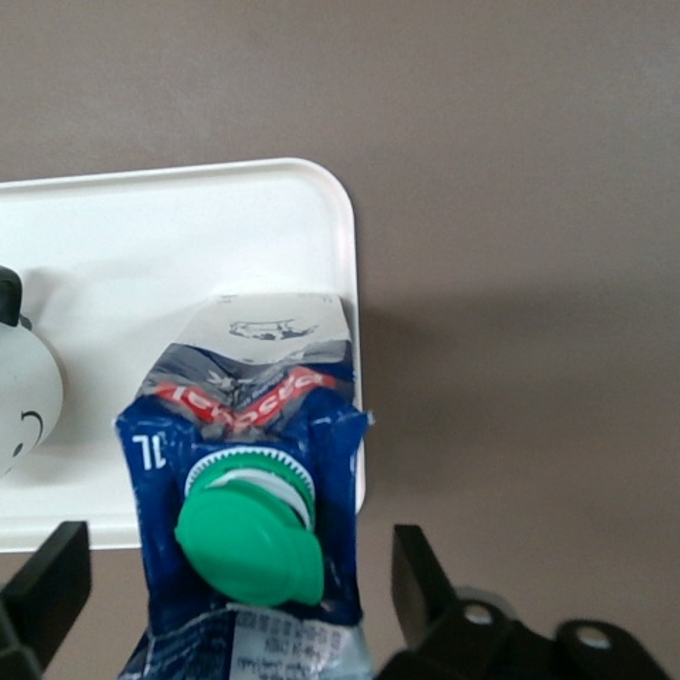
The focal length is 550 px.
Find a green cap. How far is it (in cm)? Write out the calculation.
Position in the image: (245, 541)
Opposite edges: (246, 449), (251, 604)
Span in the image = √((251 − 246)² + (604 − 449)²) = 155 px
Physical span ≈ 3.5 cm
Distance = focal length × physical span / span in the image = 550 × 3.5 / 155 = 12.4 cm
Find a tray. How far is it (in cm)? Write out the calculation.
Position in the image: (119, 254)
Opposite edges: (80, 177), (113, 547)
Span in the image = √((113 − 80)² + (547 − 177)²) = 371 px
Physical span ≈ 22.1 cm
Distance = focal length × physical span / span in the image = 550 × 22.1 / 371 = 32.8 cm
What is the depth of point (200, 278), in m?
0.30
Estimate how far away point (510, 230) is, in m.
0.29
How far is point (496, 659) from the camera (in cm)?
9.5
